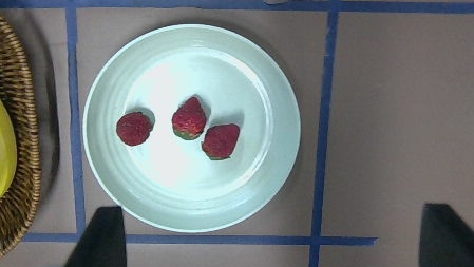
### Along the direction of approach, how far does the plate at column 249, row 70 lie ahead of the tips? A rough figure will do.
About 29 cm, forward only.

